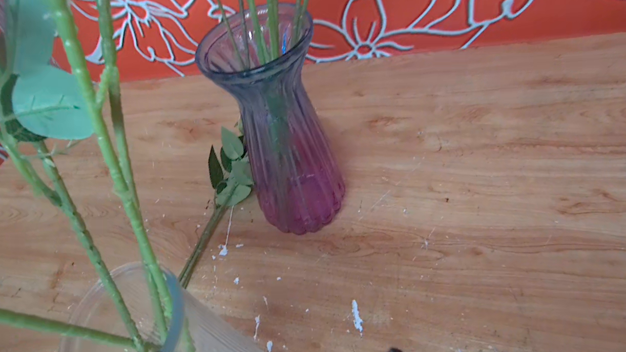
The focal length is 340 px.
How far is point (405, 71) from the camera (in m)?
0.548
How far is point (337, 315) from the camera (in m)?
0.344
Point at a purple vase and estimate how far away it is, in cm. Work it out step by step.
Location: (299, 186)
Endpoints: (248, 11), (291, 232)
Apparent size = sqrt((291 - 248)**2 + (232 - 11)**2) = 225 px
True size ~ 22.2 cm
Depth = focal length * true size / apparent size = 340 * 22.2 / 225 = 33.5 cm
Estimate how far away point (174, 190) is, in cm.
51.9
